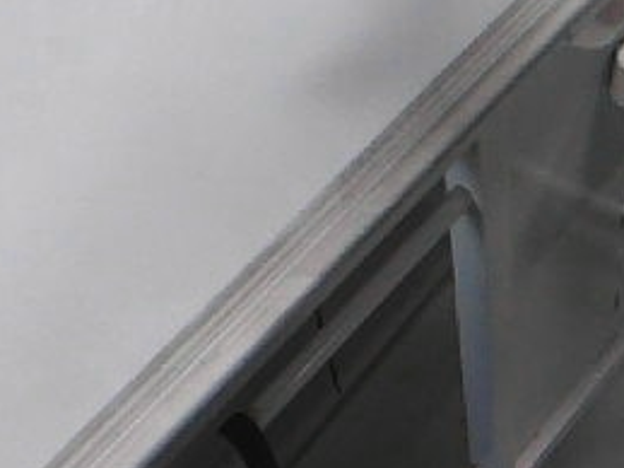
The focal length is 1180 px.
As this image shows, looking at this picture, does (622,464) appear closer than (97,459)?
No

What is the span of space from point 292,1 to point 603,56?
9.85 inches

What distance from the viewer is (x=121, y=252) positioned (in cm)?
31.5

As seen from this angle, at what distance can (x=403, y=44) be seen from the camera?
362 mm

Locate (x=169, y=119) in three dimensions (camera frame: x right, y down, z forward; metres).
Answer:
(-0.038, -0.031, 0.321)

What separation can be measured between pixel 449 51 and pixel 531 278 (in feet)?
0.812

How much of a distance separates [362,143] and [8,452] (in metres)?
0.135

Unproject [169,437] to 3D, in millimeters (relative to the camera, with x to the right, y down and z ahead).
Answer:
(-39, 55, 320)

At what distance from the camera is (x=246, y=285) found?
33.4 cm

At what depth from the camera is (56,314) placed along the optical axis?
0.305 meters

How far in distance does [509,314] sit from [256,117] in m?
0.286

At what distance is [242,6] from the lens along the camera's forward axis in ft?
1.088

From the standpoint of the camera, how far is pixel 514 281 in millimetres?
575

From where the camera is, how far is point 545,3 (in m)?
0.388

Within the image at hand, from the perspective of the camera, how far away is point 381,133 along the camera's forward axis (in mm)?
358

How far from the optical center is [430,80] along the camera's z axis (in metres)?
0.367

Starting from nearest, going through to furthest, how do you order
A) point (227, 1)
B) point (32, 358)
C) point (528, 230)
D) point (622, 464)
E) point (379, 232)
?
point (32, 358) < point (227, 1) < point (379, 232) < point (528, 230) < point (622, 464)

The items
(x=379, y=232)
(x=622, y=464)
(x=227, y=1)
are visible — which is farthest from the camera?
(x=622, y=464)

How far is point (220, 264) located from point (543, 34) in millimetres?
135

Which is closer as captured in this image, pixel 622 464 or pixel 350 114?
pixel 350 114

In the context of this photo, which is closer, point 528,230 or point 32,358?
point 32,358

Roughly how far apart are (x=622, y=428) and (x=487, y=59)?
0.889 m

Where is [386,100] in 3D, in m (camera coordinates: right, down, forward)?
(0.023, -0.040, 0.359)
